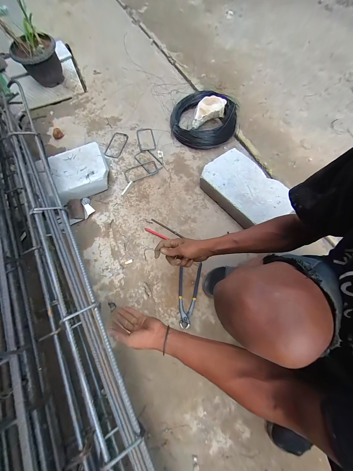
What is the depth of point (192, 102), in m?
0.747
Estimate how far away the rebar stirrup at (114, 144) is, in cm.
81.0
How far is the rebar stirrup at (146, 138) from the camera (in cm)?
81.2
